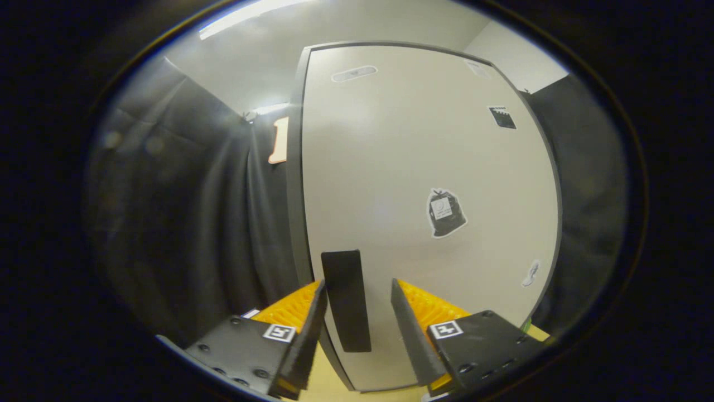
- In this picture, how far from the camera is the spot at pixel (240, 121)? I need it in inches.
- About 28.9 in
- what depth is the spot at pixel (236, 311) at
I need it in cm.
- About 55.0 cm
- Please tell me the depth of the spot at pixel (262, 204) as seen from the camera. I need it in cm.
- About 76.7 cm
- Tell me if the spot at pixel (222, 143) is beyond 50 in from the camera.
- No
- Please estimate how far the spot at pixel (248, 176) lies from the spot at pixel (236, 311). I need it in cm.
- About 76.0 cm
